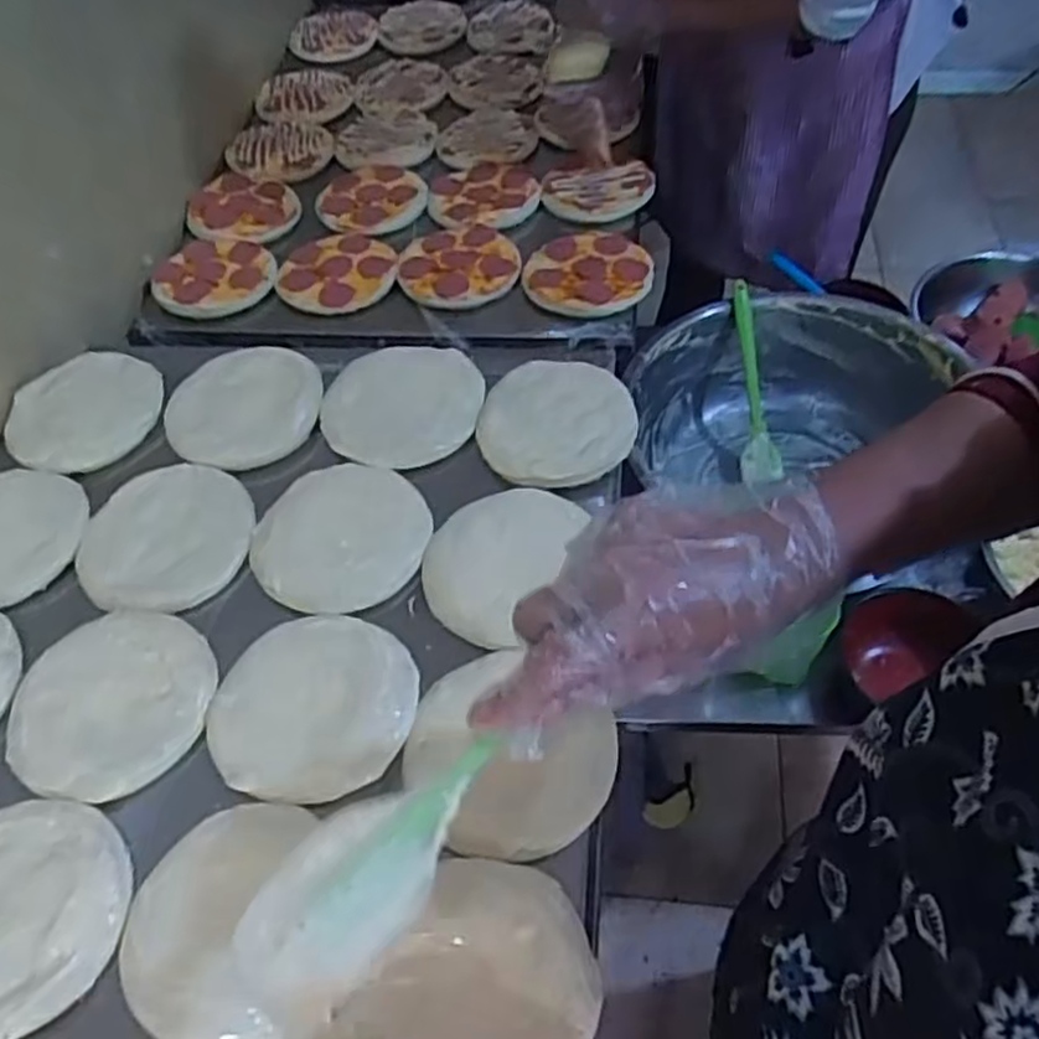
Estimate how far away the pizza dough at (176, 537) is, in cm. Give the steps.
Endpoints: (81, 537), (251, 537)
Real span ≈ 14.6 cm
Apparent span = 251 - 81 = 170 px
Focal length ≈ 860 px
Distance from the camera = focal length * real span / apparent span = 860 * 14.6 / 170 = 73.9 cm
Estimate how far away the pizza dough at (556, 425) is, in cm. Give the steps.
Endpoints: (476, 425), (638, 425)
Real span ≈ 14.3 cm
Apparent span = 638 - 476 = 162 px
Distance from the camera = focal length * real span / apparent span = 860 * 14.3 / 162 = 75.9 cm
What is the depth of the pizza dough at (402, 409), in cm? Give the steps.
Endpoints: (320, 406), (482, 406)
Real span ≈ 15.0 cm
Apparent span = 482 - 320 = 162 px
Distance from the camera = focal length * real span / apparent span = 860 * 15.0 / 162 = 79.6 cm
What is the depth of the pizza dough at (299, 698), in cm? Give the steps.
Endpoints: (207, 713), (416, 713)
Real span ≈ 15.3 cm
Apparent span = 416 - 207 = 209 px
Distance from the camera = focal length * real span / apparent span = 860 * 15.3 / 209 = 63.0 cm
